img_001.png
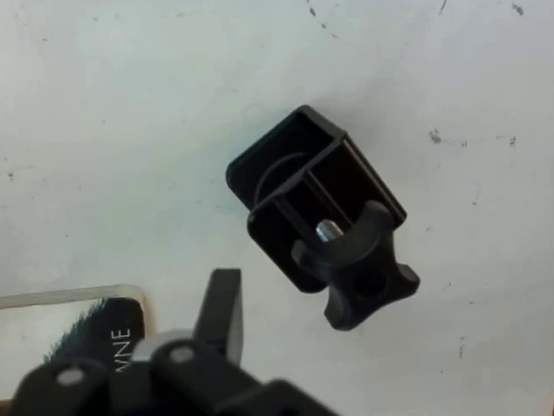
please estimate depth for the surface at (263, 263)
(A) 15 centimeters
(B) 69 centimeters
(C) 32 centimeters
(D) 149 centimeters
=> C
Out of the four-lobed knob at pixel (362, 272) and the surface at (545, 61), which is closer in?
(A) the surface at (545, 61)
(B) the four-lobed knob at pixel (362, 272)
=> B
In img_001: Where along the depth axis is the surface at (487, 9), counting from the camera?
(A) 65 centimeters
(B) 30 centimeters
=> B
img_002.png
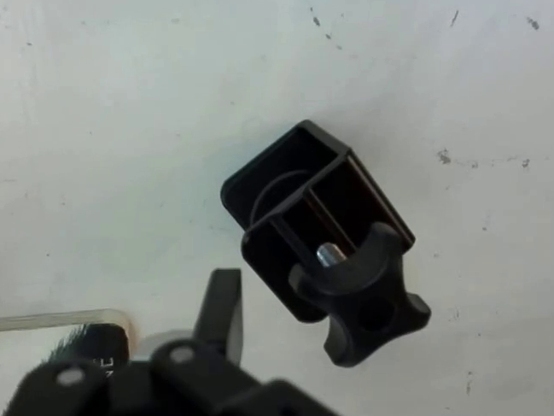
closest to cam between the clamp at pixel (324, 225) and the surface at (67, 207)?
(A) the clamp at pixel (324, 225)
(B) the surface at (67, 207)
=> A
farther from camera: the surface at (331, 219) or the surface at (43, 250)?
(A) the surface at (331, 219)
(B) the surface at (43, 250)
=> B
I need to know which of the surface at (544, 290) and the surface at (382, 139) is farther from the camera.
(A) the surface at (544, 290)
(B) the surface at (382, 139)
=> A
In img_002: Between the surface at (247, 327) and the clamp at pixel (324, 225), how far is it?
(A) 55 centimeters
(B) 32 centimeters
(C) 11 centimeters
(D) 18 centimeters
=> C
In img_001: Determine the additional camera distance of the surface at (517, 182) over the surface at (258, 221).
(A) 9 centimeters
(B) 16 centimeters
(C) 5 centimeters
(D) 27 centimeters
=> A
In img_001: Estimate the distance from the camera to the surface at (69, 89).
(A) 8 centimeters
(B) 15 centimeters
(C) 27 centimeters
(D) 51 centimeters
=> C
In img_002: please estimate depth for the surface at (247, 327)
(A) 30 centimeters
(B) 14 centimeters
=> A
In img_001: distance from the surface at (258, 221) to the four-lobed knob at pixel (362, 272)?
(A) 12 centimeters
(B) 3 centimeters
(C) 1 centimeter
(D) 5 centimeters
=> D
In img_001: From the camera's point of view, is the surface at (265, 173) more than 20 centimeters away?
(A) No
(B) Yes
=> B
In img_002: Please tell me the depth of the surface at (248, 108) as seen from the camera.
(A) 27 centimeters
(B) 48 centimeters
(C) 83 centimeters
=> A
